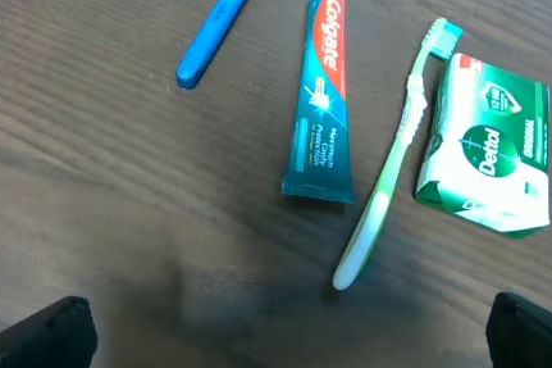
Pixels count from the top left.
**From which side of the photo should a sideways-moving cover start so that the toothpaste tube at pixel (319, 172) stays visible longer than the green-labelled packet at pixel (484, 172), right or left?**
right

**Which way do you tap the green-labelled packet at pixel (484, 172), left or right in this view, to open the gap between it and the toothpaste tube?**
right

